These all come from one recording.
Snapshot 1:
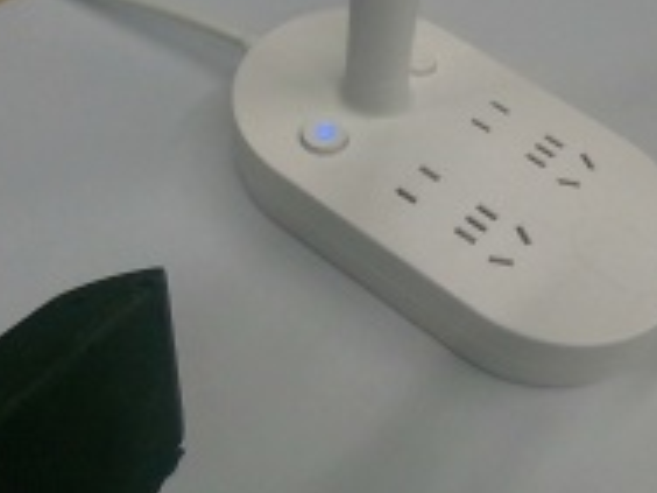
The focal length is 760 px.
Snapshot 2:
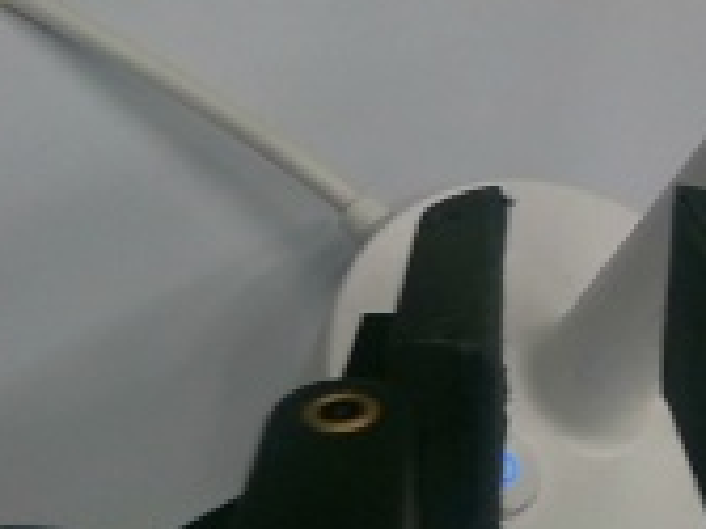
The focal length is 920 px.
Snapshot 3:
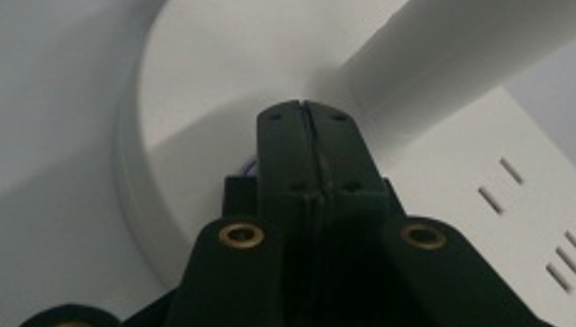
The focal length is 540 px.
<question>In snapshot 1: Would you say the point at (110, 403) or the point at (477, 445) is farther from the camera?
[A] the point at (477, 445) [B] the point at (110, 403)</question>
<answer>[A] the point at (477, 445)</answer>
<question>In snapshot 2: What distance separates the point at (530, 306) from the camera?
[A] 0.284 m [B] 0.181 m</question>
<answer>[B] 0.181 m</answer>
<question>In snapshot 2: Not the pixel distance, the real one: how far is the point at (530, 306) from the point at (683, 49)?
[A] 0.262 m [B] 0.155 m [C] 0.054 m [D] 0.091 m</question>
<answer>[B] 0.155 m</answer>
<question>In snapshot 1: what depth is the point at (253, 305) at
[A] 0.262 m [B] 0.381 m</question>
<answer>[A] 0.262 m</answer>
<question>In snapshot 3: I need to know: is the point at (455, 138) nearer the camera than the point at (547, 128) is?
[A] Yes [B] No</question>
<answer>[A] Yes</answer>
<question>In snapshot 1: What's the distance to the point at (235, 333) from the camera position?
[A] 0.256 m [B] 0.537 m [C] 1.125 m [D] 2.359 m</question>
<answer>[A] 0.256 m</answer>
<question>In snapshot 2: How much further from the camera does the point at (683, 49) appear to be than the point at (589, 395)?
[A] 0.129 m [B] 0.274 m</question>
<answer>[A] 0.129 m</answer>
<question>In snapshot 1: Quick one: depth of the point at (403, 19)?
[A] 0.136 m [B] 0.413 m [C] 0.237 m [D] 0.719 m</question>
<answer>[C] 0.237 m</answer>
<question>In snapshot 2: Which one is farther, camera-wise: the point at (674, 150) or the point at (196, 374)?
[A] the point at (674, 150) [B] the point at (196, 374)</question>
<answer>[A] the point at (674, 150)</answer>
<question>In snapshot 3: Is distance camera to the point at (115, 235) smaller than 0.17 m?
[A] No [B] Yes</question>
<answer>[B] Yes</answer>
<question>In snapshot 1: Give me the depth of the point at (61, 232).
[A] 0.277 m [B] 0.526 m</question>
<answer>[A] 0.277 m</answer>
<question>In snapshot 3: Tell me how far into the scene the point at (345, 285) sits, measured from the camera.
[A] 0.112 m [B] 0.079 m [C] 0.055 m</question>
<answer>[B] 0.079 m</answer>
